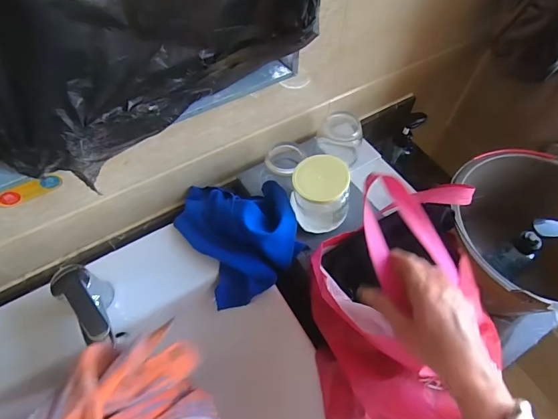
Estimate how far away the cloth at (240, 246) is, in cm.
58.0
